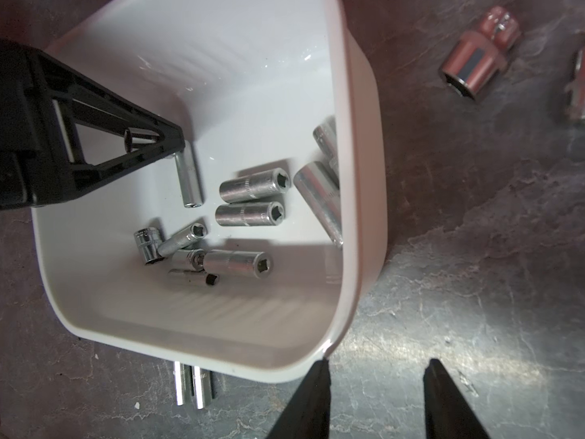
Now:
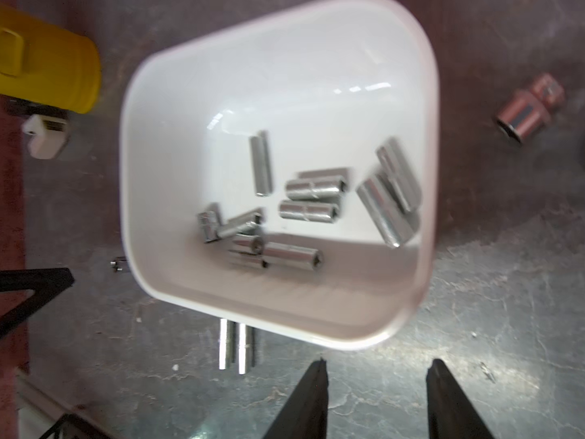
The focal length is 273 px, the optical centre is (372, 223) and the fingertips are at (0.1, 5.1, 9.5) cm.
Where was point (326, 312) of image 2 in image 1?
[267, 332]
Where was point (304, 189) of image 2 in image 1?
[240, 189]
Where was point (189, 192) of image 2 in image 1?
[125, 208]
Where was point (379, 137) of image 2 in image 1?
[317, 118]
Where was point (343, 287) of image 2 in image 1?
[295, 299]
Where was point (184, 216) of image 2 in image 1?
[121, 237]
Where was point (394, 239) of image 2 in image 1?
[339, 235]
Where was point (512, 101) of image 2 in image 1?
[458, 48]
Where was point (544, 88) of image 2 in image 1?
[495, 25]
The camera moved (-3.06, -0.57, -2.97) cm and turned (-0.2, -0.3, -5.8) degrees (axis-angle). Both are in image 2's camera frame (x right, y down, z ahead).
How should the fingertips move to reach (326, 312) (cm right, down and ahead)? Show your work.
Same point in image 1: (267, 332)
Lens distortion: small
Without the rotation = (267, 332) rotated by (0.2, 0.3, 5.8) degrees = (258, 320)
Shift in x = 258 − 326 = -68 px
Pixels from centre = 258 − 372 = -114 px
Depth = (focal length × move right − pixels from centre × move ahead) ÷ shift = (273 × (-3.06) − (-114) × (-2.97)) ÷ (-68) = (-835.38 − 338.58) ÷ (-68) = -1173.96 ÷ (-68) = 17.3 cm
Right of the camera ≈ -2.9 cm
Down from the camera ≈ 5.2 cm
Offset = (right, down, depth) − fingertips = (-2.9, 5.2, 17.3) − (0.1, 5.1, 9.5) = (-3.0, 0.1, 7.8) cm
Between the fingers? no
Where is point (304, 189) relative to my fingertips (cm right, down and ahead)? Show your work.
Same point in image 1: (240, 189)
Lens distortion: small
Without the rotation = (240, 189) rotated by (0.2, 0.3, 5.8) degrees = (246, 175)
Shift in x = 246 − 304 = -58 px
Pixels from centre = 246 − 372 = -126 px
Depth = (focal length × move right − pixels from centre × move ahead) ÷ shift = (273 × (-3.06) − (-126) × (-2.97)) ÷ (-58) = (-835.38 − 374.22) ÷ (-58) = -1209.6 ÷ (-58) = 20.9 cm
Right of the camera = (x − centre x) × depth ÷ focal length = (304 − 372) × 20.9 ÷ 273 = -5.2 cm
Down from the camera = (y − centre y) × depth ÷ focal length = (189 − 223) × 20.9 ÷ 273 = -2.6 cm
Offset = (right, down, depth) − fingertips = (-5.2, -2.6, 20.9) − (0.1, 5.1, 9.5) = (-5.3, -7.7, 11.4) cm
Between the fingers? no
